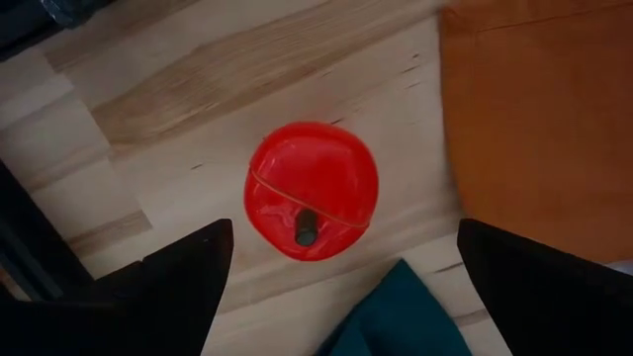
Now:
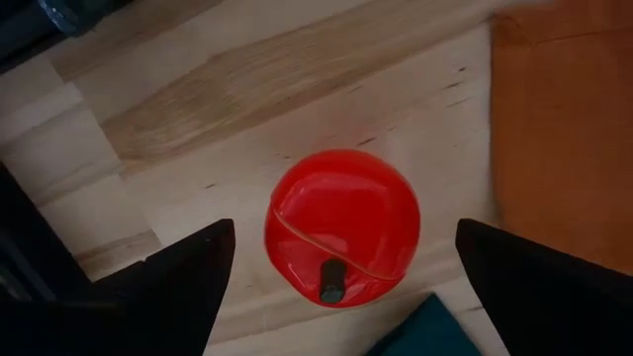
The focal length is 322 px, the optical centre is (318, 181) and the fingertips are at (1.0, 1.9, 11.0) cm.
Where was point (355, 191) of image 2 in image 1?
[323, 152]
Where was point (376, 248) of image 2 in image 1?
[343, 200]
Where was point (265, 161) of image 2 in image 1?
[246, 142]
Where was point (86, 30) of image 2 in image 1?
[81, 22]
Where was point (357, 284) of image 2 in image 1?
[328, 231]
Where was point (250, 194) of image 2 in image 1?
[234, 172]
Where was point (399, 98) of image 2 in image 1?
[363, 82]
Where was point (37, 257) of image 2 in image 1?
[31, 240]
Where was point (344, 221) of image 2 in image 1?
[314, 178]
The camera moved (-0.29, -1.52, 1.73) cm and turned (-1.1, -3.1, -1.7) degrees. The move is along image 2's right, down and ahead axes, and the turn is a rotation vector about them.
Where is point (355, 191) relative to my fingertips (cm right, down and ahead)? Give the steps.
Match in image 1: (323, 152)
Lens distortion: small
With the camera's turn undone = (323, 152) rotated by (1.1, 3.1, 1.7) degrees = (341, 146)
Shift in y = 146 - 191 = -45 px
Pixels from centre = 146 - 181 = -35 px
Depth = (focal length * move down - pixels from centre * move ahead) / shift = (322 * (-1.52) - (-35) * 1.73) / (-45) = (-489.44 - (-60.55)) / (-45) = -428.89 / (-45) = 9.5 cm
Right of the camera = (x - centre x) * depth / focal length = (355 - 318) * 9.5 / 322 = 1.1 cm
Down from the camera = (y - centre y) * depth / focal length = (191 - 181) * 9.5 / 322 = 0.3 cm
Offset = (right, down, depth) - fingertips = (1.1, 0.3, 9.5) - (1.0, 1.9, 11.0) = (0.1, -1.6, -1.5) cm
Is that point where the fingertips would close? no
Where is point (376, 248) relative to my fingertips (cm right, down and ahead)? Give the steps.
Match in image 1: (343, 200)
Lens distortion: small
With the camera's turn undone = (343, 200) rotated by (1.1, 3.1, 1.7) degrees = (360, 195)
Shift in y = 195 - 248 = -53 px
Pixels from centre = 195 - 181 = 14 px
Depth = (focal length * move down - pixels from centre * move ahead) / shift = (322 * (-1.52) - 14 * 1.73) / (-53) = (-489.44 - 24.22) / (-53) = -513.66 / (-53) = 9.7 cm
Right of the camera = (x - centre x) * depth / focal length = (376 - 318) * 9.7 / 322 = 1.7 cm
Down from the camera = (y - centre y) * depth / focal length = (248 - 181) * 9.7 / 322 = 2.0 cm
Offset = (right, down, depth) - fingertips = (1.7, 2.0, 9.7) - (1.0, 1.9, 11.0) = (0.7, 0.1, -1.3) cm
Is that point where the fingertips would close? yes
